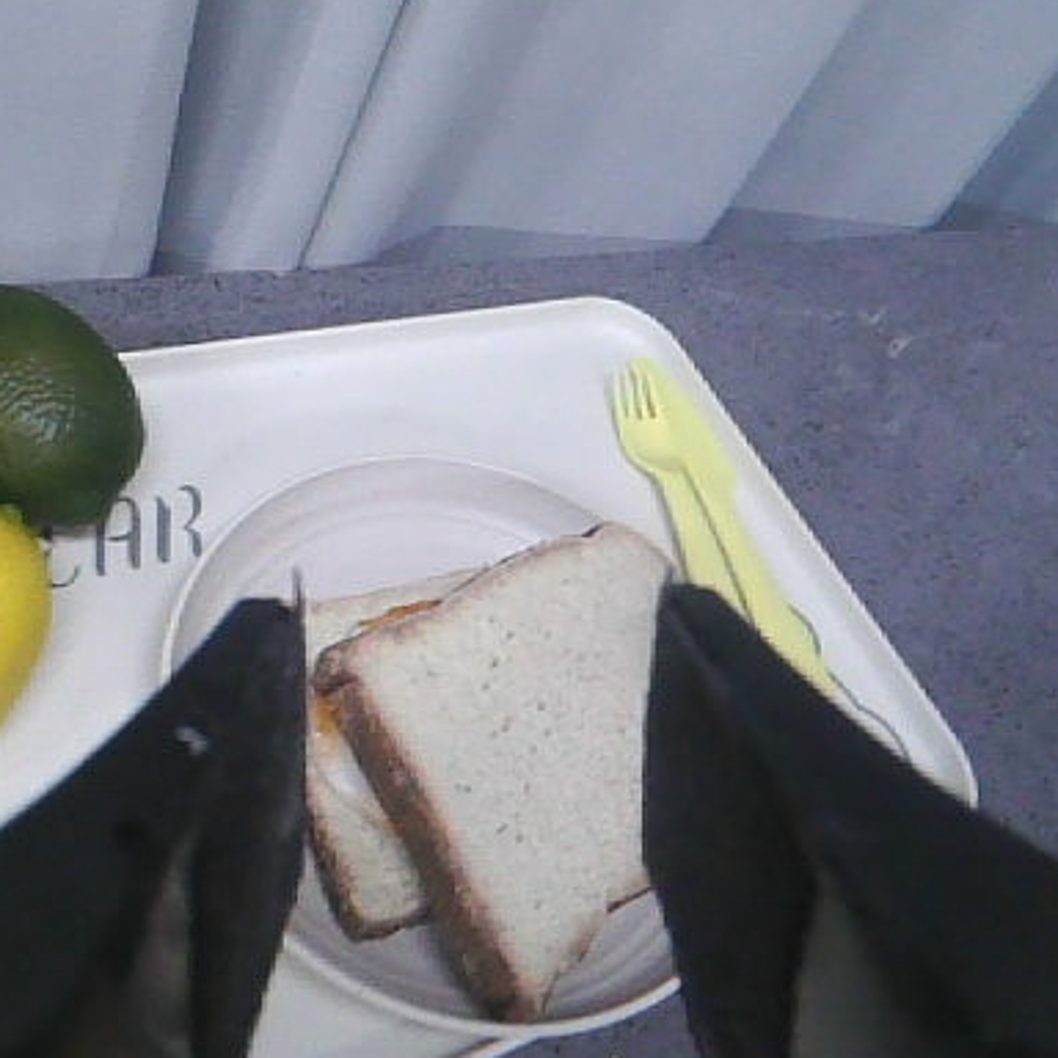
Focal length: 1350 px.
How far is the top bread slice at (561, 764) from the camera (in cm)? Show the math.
Physical size ≈ 10.0 cm
Edge pixels: (469, 583), (630, 897)
Apparent size = √((630 − 469)² + (897 − 583)²) = 353 px
Depth = focal length × physical size ÷ apparent size = 1350 × 10.0 ÷ 353 = 38.2 cm
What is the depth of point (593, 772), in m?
0.401
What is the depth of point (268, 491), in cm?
47.4
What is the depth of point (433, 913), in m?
0.383
